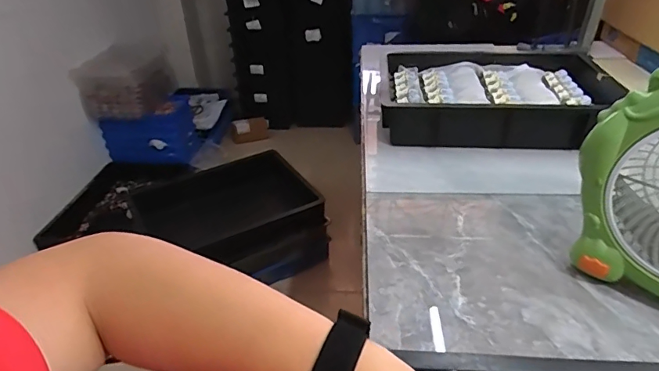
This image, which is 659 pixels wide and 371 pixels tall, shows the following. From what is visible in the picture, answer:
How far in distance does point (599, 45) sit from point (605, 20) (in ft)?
0.25

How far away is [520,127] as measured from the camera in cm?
79.2

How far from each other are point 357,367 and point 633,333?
15.82 inches

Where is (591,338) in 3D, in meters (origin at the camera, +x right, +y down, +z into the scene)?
(0.281, 0.164, 0.479)

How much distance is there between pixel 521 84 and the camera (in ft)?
3.11

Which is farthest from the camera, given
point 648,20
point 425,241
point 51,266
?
point 648,20

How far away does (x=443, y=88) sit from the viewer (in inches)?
37.62

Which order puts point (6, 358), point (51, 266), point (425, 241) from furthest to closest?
point (425, 241) > point (51, 266) > point (6, 358)

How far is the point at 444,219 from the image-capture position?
66.6cm

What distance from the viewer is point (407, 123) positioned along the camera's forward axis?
844 millimetres

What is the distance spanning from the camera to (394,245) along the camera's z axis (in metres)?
0.62

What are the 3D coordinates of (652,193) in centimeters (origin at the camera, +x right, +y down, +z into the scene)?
(41.2, 1.0, 56.8)

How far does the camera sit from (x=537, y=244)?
611 millimetres

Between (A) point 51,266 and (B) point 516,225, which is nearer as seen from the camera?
(A) point 51,266

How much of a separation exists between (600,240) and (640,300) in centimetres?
9.0

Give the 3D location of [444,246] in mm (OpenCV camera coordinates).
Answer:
(157, 83, 610)

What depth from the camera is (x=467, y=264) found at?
1.900 ft

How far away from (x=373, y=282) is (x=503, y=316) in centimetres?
15.4

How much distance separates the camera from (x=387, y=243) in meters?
0.62

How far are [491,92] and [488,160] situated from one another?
20.5 cm

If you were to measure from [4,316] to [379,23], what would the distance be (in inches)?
103.14

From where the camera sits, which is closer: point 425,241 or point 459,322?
point 459,322

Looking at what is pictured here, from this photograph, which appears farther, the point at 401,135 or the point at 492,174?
the point at 401,135
